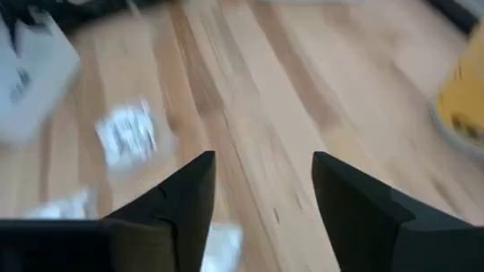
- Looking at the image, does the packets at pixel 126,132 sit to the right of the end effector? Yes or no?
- no
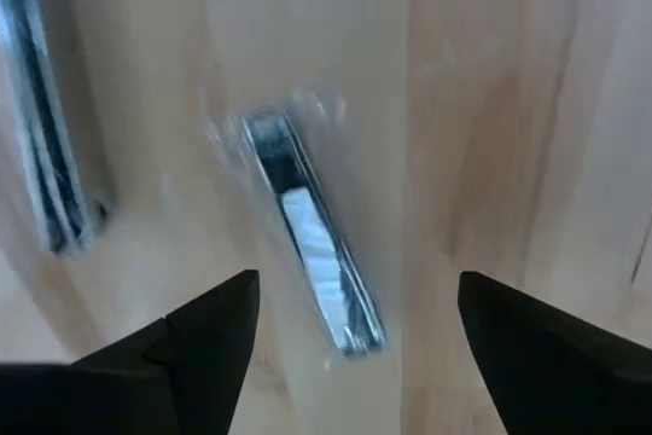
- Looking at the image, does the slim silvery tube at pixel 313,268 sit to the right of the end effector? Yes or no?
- no
